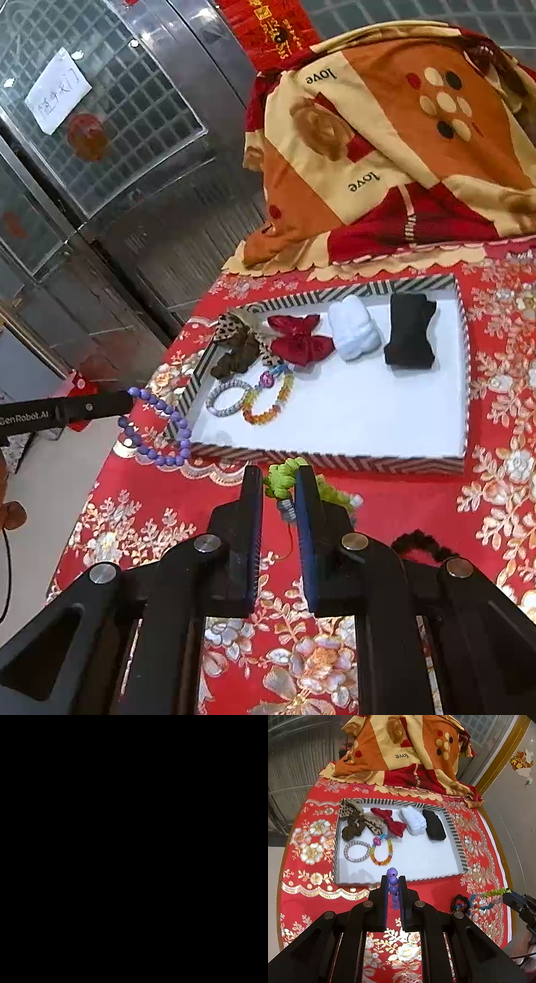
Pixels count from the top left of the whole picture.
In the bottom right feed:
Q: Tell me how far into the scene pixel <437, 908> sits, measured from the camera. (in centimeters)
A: Roughly 28.0 cm.
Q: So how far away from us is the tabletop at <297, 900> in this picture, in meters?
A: Roughly 0.191 m.
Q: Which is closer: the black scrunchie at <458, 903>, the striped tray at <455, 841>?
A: The black scrunchie.
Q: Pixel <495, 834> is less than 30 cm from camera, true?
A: No.
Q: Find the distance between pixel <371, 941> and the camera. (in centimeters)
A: Roughly 20.8 cm.
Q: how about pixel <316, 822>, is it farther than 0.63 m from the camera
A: No.
